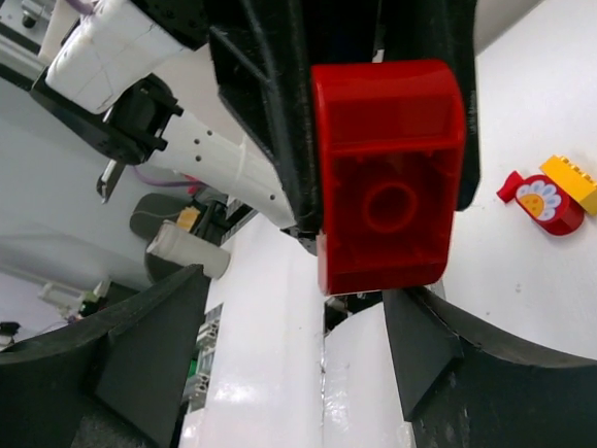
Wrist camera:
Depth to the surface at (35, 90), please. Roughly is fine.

Estimated at 15 inches.

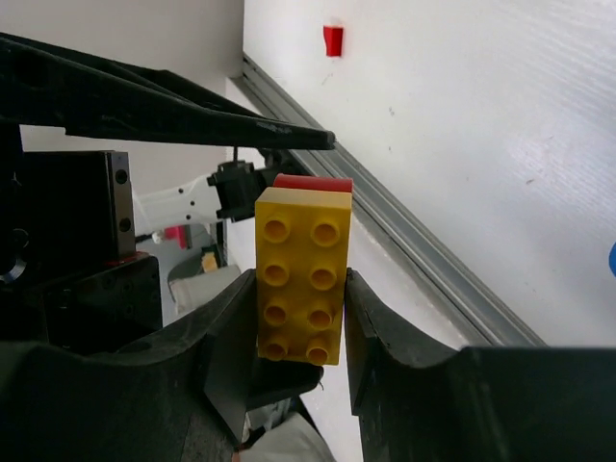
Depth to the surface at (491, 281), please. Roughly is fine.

Estimated at 14 inches.

